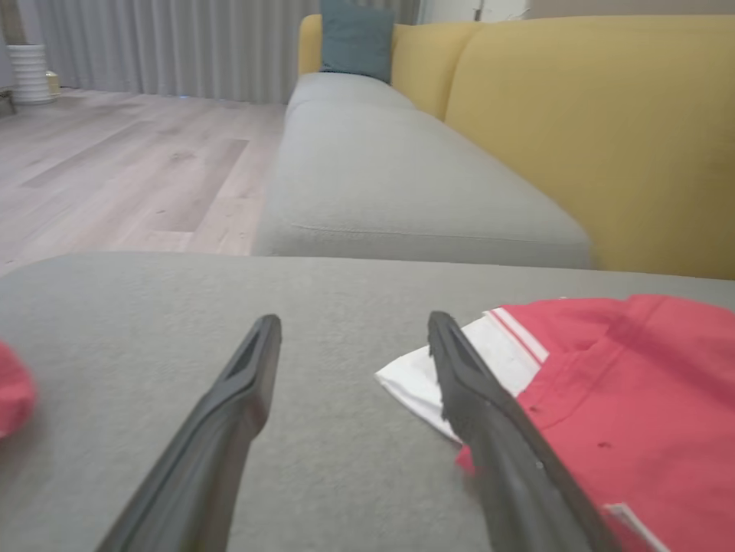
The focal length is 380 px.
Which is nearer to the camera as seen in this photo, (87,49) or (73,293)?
(73,293)

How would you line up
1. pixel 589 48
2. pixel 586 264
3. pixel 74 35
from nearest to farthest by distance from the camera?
pixel 586 264 → pixel 589 48 → pixel 74 35

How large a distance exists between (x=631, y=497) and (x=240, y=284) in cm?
29.6

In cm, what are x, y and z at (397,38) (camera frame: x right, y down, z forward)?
(18.5, -146.6, 236.3)

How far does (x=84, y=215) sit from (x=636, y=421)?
147.6 centimetres

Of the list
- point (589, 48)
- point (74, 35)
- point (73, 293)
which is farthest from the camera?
point (74, 35)

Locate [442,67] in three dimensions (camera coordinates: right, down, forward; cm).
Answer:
(29.6, -82.3, 151.4)

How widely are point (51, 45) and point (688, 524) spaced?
4.26m

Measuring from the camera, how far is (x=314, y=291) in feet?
1.07

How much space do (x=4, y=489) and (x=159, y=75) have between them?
12.359ft

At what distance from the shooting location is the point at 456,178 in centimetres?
68.7

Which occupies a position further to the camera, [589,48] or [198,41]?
[198,41]

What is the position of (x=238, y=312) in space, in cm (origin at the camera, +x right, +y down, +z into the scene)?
(-10.1, 2.8, 28.9)

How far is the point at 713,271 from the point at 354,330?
24.53 inches

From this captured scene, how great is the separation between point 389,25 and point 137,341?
106.56 inches

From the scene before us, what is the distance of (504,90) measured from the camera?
104.0 cm

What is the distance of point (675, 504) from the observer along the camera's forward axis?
0.16 m

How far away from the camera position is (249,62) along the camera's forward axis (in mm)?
3146

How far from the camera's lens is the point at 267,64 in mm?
3179

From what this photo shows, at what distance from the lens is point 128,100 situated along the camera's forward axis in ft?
9.36

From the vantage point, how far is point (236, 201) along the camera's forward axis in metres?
1.41

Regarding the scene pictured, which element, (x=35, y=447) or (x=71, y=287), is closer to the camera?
(x=35, y=447)

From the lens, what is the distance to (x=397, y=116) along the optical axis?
1.18 metres
